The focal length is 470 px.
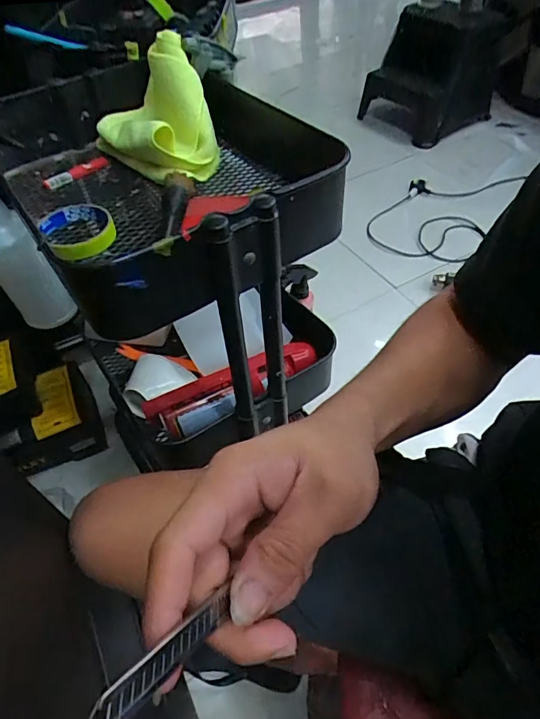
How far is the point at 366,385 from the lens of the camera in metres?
0.301

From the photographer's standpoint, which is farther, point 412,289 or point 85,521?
point 412,289

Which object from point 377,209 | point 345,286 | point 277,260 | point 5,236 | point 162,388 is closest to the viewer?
point 277,260

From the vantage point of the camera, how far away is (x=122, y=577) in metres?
0.457

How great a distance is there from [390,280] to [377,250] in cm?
13.9

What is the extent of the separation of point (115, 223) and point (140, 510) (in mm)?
327

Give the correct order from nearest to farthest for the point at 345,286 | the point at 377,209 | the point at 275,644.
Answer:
the point at 275,644 < the point at 345,286 < the point at 377,209

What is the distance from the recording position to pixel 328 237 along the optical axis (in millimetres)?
495

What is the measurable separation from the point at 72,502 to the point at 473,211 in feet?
5.130

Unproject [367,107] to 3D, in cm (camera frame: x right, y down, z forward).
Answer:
(40.1, -103.8, 191.7)

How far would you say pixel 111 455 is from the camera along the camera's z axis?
45.55 inches

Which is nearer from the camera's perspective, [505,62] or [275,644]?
[275,644]

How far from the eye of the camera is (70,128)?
643 mm

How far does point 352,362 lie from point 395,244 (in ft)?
1.489

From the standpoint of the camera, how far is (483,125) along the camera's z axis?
6.002 ft

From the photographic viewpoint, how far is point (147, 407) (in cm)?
63.8

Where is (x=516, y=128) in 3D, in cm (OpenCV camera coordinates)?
(94.7, -88.8, 178.8)

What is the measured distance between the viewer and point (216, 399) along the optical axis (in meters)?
0.649

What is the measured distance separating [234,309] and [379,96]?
1777 millimetres

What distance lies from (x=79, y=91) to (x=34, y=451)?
0.745 metres

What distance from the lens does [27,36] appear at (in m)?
0.706

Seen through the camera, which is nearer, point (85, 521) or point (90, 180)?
point (85, 521)

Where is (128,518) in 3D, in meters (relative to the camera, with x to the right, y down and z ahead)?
(-0.138, 0.156, 0.457)
